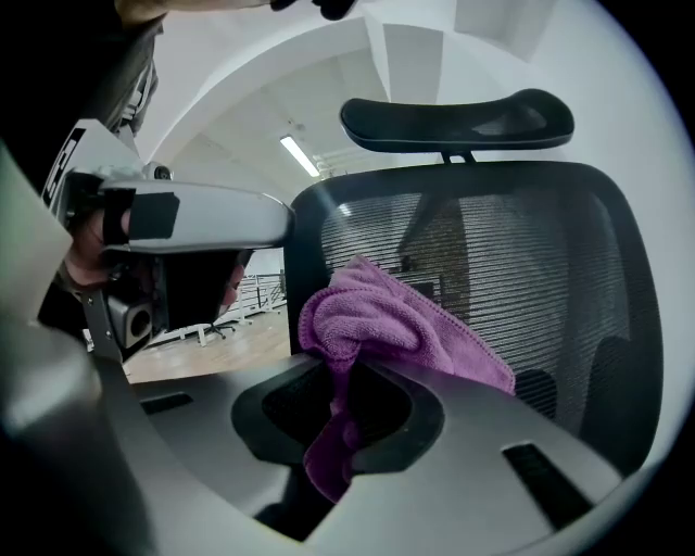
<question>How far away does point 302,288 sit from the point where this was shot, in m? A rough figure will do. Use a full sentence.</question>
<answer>Point 302,288 appears at a camera distance of 0.16 metres.</answer>
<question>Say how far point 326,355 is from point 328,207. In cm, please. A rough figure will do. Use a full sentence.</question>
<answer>Point 326,355 and point 328,207 are 16 centimetres apart.</answer>
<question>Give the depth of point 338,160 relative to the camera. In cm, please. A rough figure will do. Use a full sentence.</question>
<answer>The range from the camera to point 338,160 is 262 centimetres.</answer>
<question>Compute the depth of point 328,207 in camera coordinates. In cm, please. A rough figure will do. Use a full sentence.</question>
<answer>The depth of point 328,207 is 19 centimetres.</answer>
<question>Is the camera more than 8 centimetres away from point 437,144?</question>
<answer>yes</answer>
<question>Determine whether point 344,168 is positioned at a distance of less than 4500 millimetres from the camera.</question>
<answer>yes</answer>
